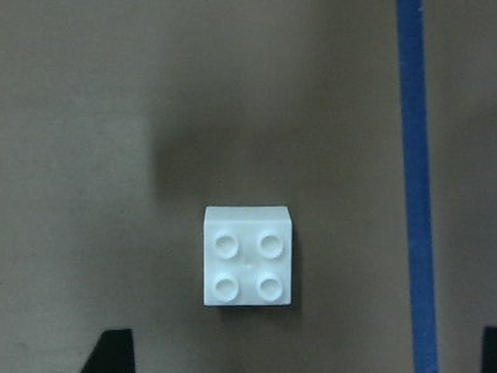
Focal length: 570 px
how wide would u say the block is
In centimetres, please. Digits only.
3.1
Could you estimate how far the block is from the camera in centimetres? Digits only.
20.8
